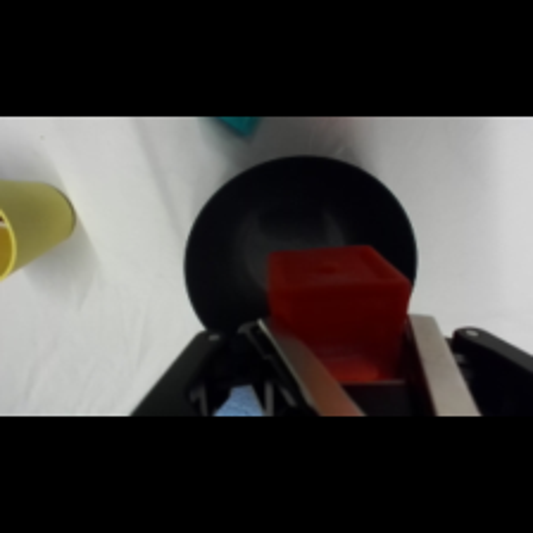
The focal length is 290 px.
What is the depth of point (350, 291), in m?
0.103
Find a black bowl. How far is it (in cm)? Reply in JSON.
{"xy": [296, 203], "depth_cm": 25.3}
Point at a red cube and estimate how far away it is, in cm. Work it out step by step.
Position in the image: (350, 303)
Endpoints: (272, 315), (405, 315)
Size in pixels = 405 - 272 = 133 px
Real size ≈ 4.9 cm
Depth = focal length · real size / size in pixels = 290 · 4.9 / 133 = 10.7 cm
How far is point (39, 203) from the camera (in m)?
0.224
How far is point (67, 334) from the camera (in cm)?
30.6
